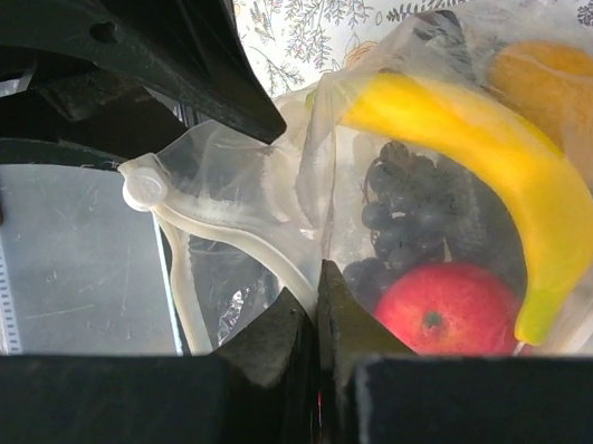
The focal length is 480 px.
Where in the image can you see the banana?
(479, 161)

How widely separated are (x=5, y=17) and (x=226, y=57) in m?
0.08

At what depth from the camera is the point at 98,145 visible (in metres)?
0.20

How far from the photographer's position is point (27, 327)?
0.68 metres

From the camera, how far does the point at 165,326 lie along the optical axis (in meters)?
0.51

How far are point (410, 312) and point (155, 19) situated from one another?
16.2 cm

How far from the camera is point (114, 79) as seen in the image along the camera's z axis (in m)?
0.22

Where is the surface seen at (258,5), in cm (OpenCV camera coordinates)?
(-3.1, -17.9, 39.4)

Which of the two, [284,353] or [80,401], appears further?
[284,353]

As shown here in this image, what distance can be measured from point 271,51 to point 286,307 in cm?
32.8

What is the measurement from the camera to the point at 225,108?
0.593 feet

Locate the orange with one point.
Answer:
[557, 94]

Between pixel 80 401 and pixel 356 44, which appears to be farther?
pixel 356 44

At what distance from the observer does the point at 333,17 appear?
14.02 inches

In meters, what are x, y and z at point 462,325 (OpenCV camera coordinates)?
(0.075, 0.046, 0.214)

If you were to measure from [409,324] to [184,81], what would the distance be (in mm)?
142

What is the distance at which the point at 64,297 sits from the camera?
0.62 m

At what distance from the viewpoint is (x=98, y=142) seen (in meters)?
0.20

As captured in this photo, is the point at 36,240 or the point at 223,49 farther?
the point at 36,240
